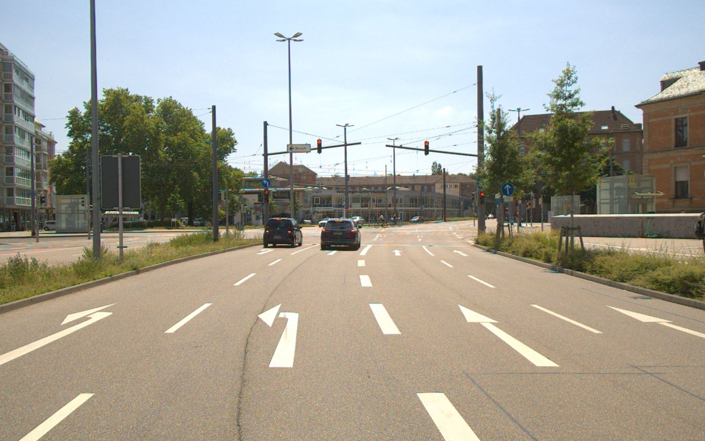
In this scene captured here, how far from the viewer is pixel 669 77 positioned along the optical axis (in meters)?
58.2

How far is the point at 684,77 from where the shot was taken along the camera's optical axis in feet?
184

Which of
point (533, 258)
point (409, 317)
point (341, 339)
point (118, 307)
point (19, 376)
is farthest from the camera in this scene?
point (533, 258)

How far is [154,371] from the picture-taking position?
6376 mm

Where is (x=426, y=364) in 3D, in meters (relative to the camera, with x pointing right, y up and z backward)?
(0.80, -1.49, -6.81)

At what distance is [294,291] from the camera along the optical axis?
43.7ft

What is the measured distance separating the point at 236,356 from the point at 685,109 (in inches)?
2234

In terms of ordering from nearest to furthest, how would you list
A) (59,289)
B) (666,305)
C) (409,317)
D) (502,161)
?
(409,317)
(666,305)
(59,289)
(502,161)

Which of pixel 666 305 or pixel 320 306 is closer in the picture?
pixel 320 306

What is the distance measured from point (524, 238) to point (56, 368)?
2147 cm

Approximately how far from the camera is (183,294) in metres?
12.8

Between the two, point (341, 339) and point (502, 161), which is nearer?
point (341, 339)

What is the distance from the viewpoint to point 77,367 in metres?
6.51

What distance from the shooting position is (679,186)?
55569 millimetres

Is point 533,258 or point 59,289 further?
point 533,258

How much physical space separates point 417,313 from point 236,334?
341cm

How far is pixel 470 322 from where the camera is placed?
9620 mm

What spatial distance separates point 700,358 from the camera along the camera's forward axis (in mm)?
7190

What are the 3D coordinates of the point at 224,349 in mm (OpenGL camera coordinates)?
(-1525, -1460, -7459)

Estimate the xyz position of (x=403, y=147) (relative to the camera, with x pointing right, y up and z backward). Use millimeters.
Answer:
(3326, 4469, -40435)

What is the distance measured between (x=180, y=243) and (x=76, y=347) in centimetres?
2127

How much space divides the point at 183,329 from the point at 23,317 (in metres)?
2.89

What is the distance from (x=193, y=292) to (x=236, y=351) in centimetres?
606
